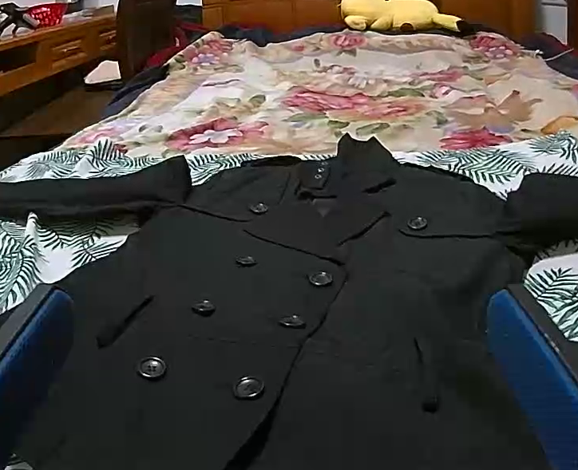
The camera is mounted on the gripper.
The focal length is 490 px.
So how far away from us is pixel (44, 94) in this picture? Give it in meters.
It's roughly 1.63 metres from the lens.
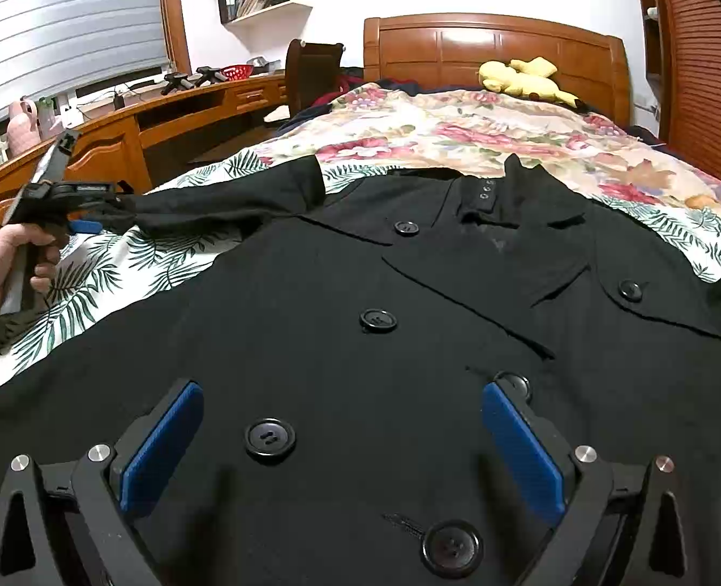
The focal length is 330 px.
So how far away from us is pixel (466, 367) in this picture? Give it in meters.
It's roughly 0.16 metres from the lens.
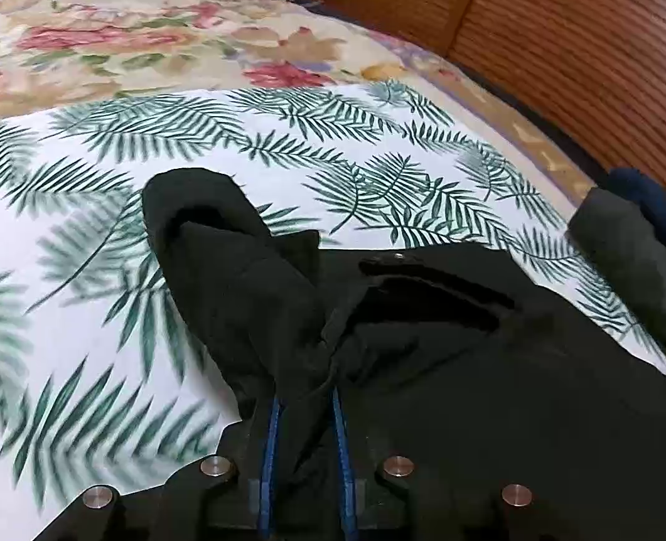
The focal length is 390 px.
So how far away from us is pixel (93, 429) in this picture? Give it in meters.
It's roughly 0.14 metres from the lens.
